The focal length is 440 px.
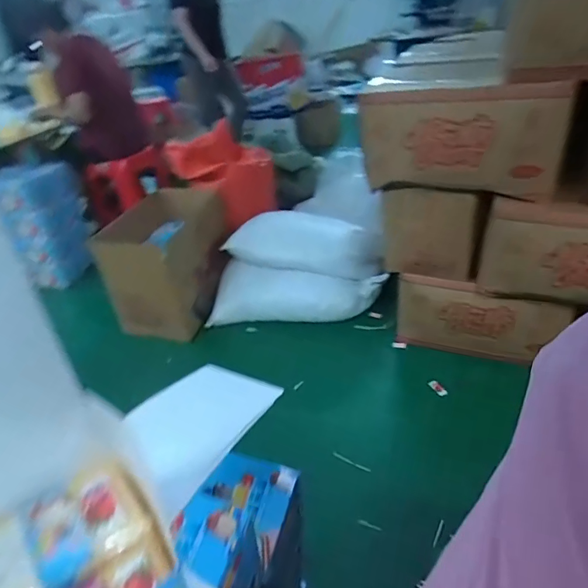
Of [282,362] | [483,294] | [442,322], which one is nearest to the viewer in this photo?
[483,294]

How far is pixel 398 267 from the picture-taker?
55.74 inches

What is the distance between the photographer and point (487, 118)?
1065 millimetres

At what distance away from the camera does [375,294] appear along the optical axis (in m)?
1.76

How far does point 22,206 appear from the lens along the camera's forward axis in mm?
2007

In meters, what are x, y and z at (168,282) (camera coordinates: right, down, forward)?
(-0.461, -0.042, 1.606)

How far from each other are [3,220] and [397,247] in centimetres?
178.5

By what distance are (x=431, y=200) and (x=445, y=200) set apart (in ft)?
0.13

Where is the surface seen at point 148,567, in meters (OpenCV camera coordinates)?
(-0.112, 0.212, 0.339)

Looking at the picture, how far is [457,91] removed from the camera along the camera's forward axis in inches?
42.25

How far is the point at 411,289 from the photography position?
1440 millimetres

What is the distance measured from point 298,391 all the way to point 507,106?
3.344 ft

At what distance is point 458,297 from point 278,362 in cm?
68.5

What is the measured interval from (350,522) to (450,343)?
0.71 meters

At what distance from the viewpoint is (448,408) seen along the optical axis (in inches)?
53.51

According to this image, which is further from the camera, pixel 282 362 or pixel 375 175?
pixel 282 362

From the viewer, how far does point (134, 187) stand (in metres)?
2.41

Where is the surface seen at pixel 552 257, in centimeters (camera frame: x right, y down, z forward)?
(66.7, -9.4, 113.0)

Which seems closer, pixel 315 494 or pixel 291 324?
pixel 315 494

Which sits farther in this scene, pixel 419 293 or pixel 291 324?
pixel 291 324

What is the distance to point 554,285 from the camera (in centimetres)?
114.2

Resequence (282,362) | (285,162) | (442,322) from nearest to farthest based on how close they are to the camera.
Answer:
(442,322), (282,362), (285,162)

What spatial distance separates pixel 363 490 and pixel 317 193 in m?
1.41
